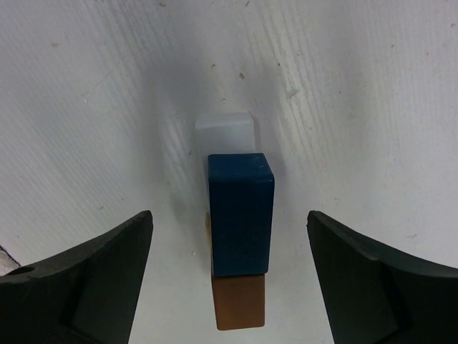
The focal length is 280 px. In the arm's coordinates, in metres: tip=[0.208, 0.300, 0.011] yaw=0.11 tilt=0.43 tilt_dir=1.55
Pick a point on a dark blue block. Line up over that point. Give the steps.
Dark blue block: pixel (241, 213)
Spot straight below the gripper: (232, 210)
Offset right in the picture ≈ 0.004 m
Offset up in the picture ≈ 0.010 m
Picture right, in the arm's axes = (cos(yaw), sin(yaw)) = (cos(0.11), sin(0.11)) = (0.994, 0.110)
Picture up, in the arm's axes = (-sin(yaw), cos(yaw)) = (-0.110, 0.994)
Move = offset right * picture right + offset up * picture up = 0.004 * (0.994, 0.110) + 0.010 * (-0.110, 0.994) = (0.003, 0.010) m
Target = tip + move = (0.208, 0.300) + (0.003, 0.010) = (0.211, 0.310) m
Length of the move = sqrt(0.003^2 + 0.010^2) = 0.010 m
Lined up before the move (within 0.02 m)? 0.010 < 0.02, so yes
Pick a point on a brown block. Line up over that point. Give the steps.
Brown block: pixel (240, 312)
Spot straight below the gripper: (232, 210)
Offset right in the picture ≈ 0.004 m
Offset up in the picture ≈ -0.057 m
Picture right, in the arm's axes = (cos(yaw), sin(yaw)) = (cos(0.11), sin(0.11)) = (0.994, 0.110)
Picture up, in the arm's axes = (-sin(yaw), cos(yaw)) = (-0.110, 0.994)
Move = offset right * picture right + offset up * picture up = 0.004 * (0.994, 0.110) + (-0.057) * (-0.110, 0.994) = (0.010, -0.056) m
Target = tip + move = (0.208, 0.300) + (0.010, -0.056) = (0.218, 0.244) m
Length of the move = sqrt(0.010^2 + (-0.056)^2) = 0.057 m
Lined up before the move (within 0.02 m)? 0.057 >= 0.02, so no
